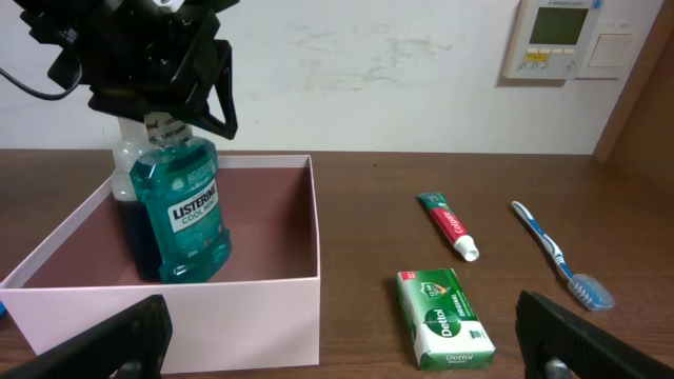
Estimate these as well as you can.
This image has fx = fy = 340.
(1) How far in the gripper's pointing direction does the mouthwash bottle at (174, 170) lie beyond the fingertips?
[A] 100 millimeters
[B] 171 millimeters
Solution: B
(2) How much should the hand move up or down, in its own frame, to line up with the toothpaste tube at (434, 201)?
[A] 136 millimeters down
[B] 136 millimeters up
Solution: A
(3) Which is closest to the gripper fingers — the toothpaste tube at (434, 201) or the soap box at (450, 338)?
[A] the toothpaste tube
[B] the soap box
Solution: B
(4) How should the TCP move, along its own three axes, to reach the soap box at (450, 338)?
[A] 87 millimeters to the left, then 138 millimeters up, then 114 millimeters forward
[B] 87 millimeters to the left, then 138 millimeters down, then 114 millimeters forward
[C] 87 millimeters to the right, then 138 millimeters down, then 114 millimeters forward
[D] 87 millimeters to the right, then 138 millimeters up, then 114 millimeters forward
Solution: C
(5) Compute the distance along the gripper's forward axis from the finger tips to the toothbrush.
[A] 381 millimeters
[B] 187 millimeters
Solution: B
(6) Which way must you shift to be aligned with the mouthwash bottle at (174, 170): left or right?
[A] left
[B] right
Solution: A
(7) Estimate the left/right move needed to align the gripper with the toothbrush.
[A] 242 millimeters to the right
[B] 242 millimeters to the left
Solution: A
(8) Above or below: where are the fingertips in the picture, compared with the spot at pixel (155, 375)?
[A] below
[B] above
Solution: B
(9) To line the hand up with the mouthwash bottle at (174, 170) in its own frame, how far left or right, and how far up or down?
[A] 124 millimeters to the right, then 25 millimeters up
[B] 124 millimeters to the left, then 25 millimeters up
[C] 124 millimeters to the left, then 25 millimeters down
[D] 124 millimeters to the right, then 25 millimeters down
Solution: C
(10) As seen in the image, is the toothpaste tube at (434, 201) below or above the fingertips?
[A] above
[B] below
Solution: A
